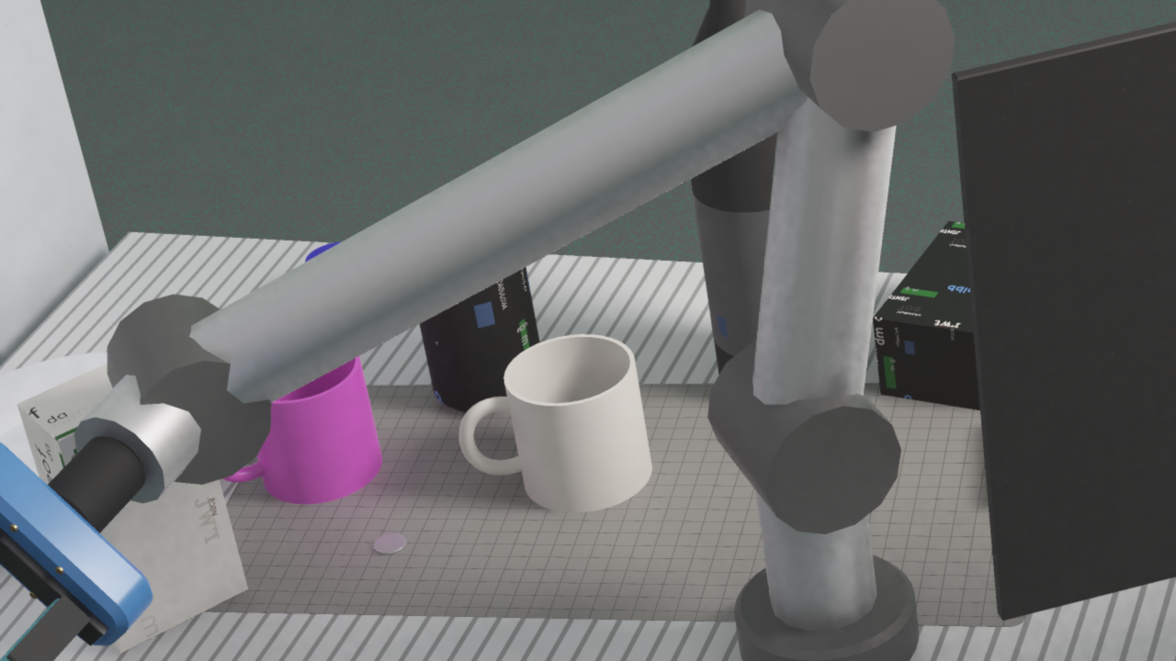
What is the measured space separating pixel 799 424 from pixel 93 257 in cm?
92.1

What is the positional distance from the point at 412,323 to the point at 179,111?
7.926 feet

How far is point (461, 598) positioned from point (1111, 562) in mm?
443

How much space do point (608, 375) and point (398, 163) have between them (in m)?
1.86

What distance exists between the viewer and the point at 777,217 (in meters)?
1.44

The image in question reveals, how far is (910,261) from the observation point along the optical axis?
319.0 centimetres

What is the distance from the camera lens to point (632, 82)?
144.5 centimetres

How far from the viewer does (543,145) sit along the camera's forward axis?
1.46 metres

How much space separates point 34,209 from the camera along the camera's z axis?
2124 millimetres

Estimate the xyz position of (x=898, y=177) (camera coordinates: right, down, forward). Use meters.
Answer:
(0.392, -0.193, 3.372)

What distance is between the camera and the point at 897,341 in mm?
1788

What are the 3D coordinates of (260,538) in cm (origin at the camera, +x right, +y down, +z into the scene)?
(-21.9, 13.9, 178.2)

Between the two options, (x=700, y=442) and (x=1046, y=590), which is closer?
(x=1046, y=590)

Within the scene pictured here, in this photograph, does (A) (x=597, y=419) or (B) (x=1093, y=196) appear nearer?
(B) (x=1093, y=196)

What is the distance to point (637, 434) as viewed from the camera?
174.9cm

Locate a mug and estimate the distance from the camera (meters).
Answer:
[571, 437], 1.722 meters

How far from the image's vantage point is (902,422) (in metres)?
1.79
